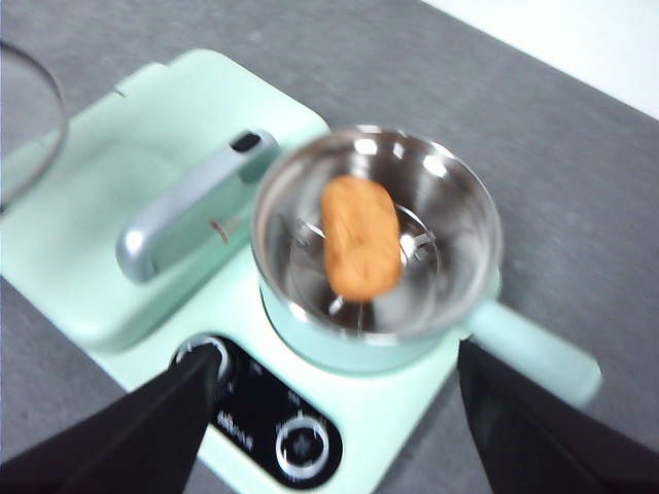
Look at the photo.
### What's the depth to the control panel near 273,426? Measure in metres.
Looks like 0.311 meters.

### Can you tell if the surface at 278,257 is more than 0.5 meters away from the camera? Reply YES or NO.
NO

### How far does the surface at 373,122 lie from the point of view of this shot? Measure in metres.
0.538 meters, roughly.

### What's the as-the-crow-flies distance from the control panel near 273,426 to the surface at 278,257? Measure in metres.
Roughly 0.113 meters in a straight line.

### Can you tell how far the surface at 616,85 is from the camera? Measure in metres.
The camera is 0.578 meters from the surface at 616,85.

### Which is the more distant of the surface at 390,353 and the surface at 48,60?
The farther one is the surface at 48,60.

